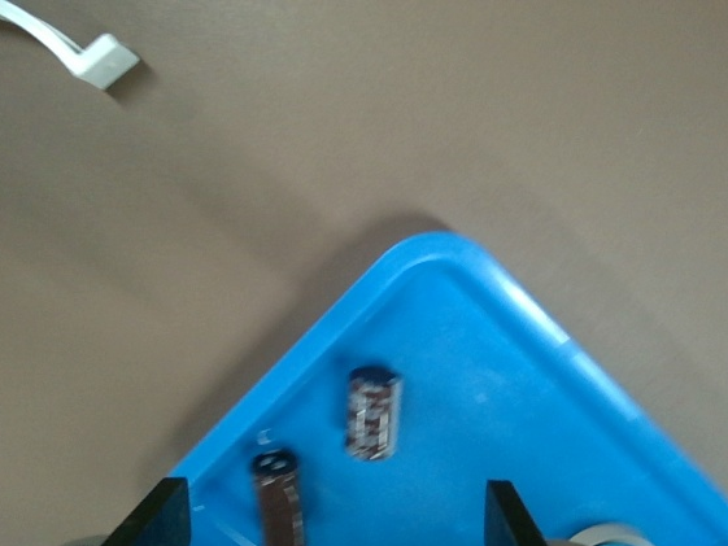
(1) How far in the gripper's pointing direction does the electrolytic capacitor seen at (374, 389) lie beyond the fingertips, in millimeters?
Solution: 105 millimeters
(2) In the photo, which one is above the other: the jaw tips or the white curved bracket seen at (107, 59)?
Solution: the white curved bracket seen at (107, 59)
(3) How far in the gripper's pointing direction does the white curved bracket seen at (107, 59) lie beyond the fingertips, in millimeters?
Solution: 82 millimeters
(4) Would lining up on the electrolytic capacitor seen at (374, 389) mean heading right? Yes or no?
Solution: yes
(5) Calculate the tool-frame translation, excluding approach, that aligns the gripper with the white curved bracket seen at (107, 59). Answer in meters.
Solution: 0.111 meters to the left, 0.175 meters up
